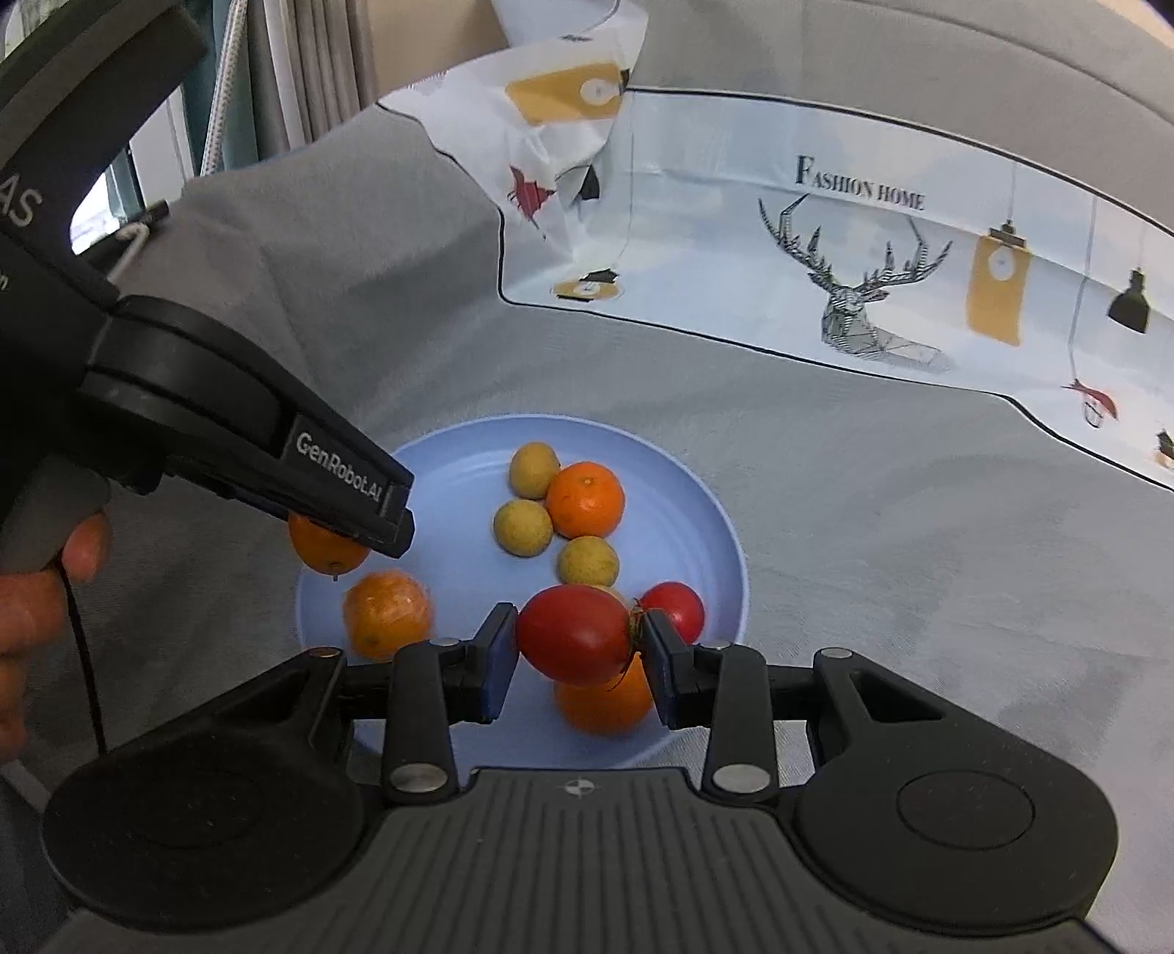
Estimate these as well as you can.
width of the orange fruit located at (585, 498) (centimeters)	4
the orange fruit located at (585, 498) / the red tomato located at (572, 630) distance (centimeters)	13
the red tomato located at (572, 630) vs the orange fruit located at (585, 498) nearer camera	red tomato
